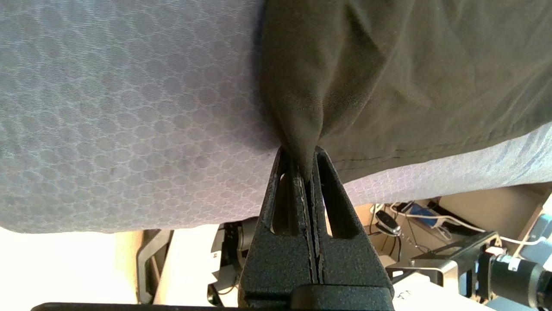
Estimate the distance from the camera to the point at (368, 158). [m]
approx. 0.184m

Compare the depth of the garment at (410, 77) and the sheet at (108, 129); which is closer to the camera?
the sheet

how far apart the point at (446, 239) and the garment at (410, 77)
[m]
approx. 1.398m

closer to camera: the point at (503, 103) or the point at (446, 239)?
the point at (503, 103)

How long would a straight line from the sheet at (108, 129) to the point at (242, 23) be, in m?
approx. 0.064m

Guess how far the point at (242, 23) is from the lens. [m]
approx. 0.098m

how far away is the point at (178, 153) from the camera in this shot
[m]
approx. 0.120m

